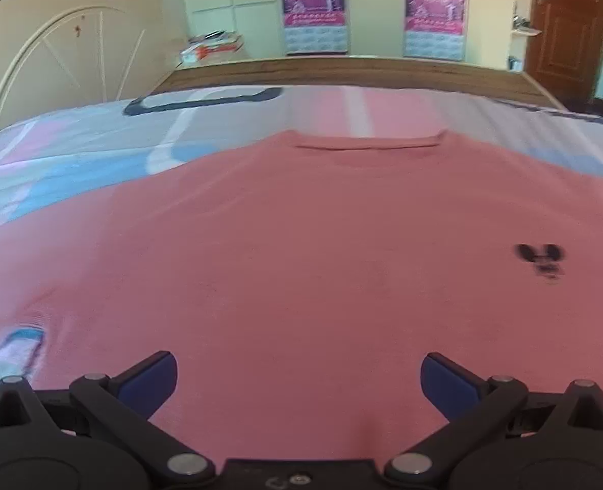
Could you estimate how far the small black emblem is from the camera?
252 millimeters

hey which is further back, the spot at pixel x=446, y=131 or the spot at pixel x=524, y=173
The spot at pixel x=446, y=131

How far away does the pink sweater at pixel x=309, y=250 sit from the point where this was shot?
271 millimeters

